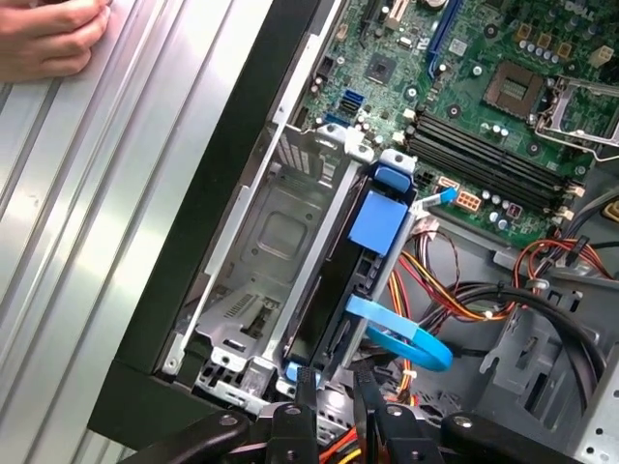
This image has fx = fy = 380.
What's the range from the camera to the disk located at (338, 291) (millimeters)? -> 191mm
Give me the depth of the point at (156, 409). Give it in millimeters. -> 172mm
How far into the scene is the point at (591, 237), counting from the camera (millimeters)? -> 333mm
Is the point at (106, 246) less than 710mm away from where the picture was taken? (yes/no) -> Yes
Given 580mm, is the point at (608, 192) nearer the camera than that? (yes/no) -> Yes
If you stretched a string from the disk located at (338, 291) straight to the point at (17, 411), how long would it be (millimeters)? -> 355mm
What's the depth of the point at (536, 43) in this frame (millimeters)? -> 319mm
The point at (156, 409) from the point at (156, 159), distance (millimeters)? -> 239mm
